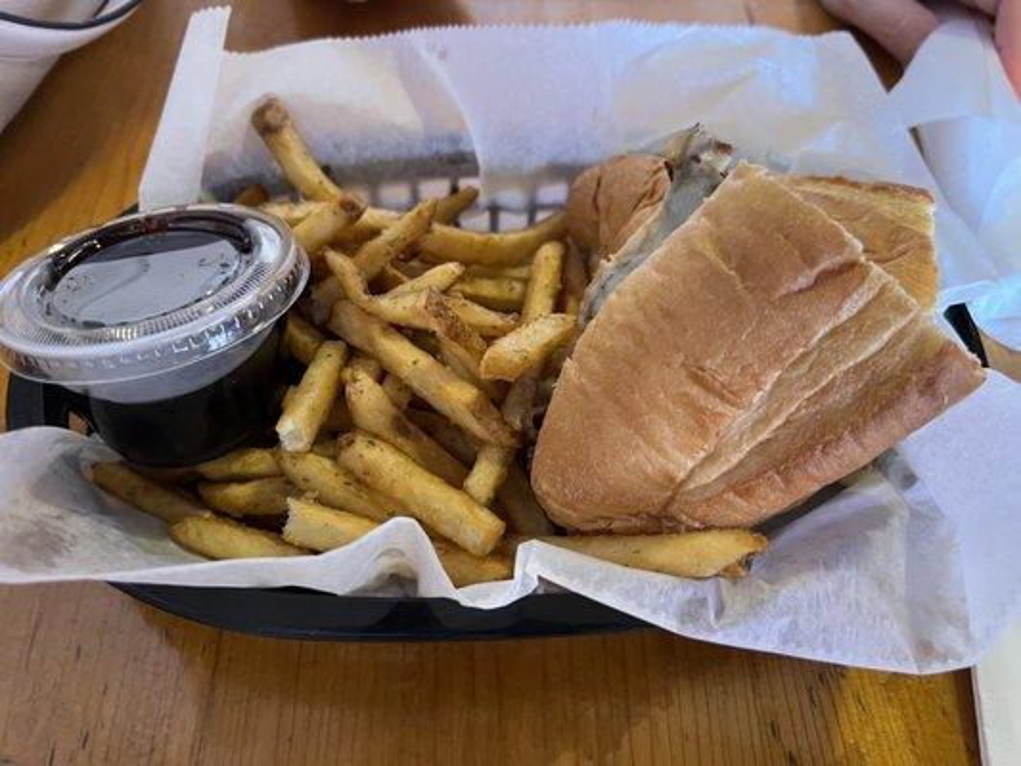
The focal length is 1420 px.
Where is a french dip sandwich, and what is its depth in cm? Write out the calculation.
Location: (740, 339)
Edge pixels: (533, 477), (931, 213)
Size in the image = sqrt((931 - 533)^2 + (477 - 213)^2) = 478 px
True size: about 11.0 cm
Depth = focal length * true size / size in the image = 1420 * 11.0 / 478 = 32.7 cm
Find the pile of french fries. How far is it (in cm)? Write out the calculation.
Location: (408, 393)
Edge pixels: (288, 347), (765, 542)
Size in the image = sqrt((765 - 288)^2 + (542 - 347)^2) = 515 px
True size: about 13.3 cm
Depth = focal length * true size / size in the image = 1420 * 13.3 / 515 = 36.7 cm
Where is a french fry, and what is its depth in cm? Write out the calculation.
Location: (671, 550)
Edge pixels: (539, 539), (763, 550)
Size in the image = sqrt((763 - 539)^2 + (550 - 539)^2) = 224 px
True size: about 5.2 cm
Depth = focal length * true size / size in the image = 1420 * 5.2 / 224 = 33.0 cm
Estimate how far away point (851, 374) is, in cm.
32.5
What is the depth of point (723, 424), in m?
0.32
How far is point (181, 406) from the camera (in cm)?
35.8
